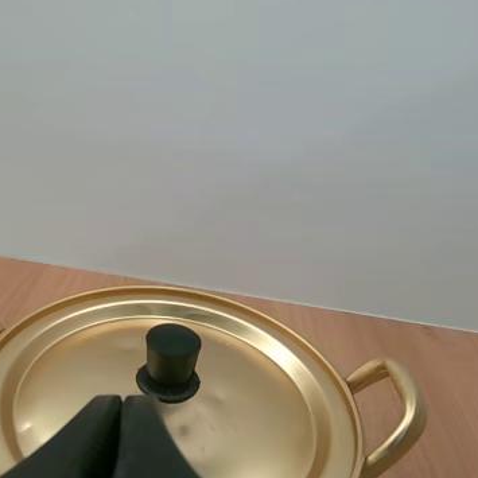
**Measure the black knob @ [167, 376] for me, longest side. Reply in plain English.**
About 3.3 centimetres, I think.

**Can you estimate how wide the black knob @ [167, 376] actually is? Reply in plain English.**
My estimate is 2.1 centimetres.

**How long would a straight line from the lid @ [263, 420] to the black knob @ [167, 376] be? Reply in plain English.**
About 4.4 centimetres apart.

